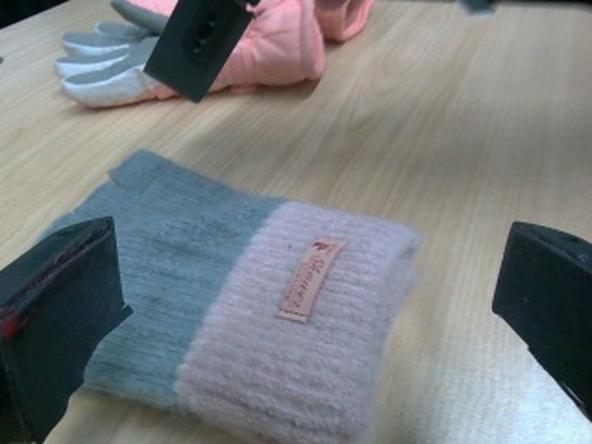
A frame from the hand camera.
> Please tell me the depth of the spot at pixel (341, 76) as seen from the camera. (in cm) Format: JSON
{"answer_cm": 29.5}
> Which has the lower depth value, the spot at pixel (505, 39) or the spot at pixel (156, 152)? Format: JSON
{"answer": "spot at pixel (156, 152)"}
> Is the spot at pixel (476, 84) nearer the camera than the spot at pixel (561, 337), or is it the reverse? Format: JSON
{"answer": "spot at pixel (561, 337)"}
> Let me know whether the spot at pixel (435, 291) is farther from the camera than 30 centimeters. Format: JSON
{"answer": false}
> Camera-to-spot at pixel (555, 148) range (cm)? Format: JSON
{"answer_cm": 21.6}
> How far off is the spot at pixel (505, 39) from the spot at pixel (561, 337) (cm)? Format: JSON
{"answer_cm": 30.9}
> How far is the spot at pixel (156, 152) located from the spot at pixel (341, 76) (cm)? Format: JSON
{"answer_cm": 14.5}
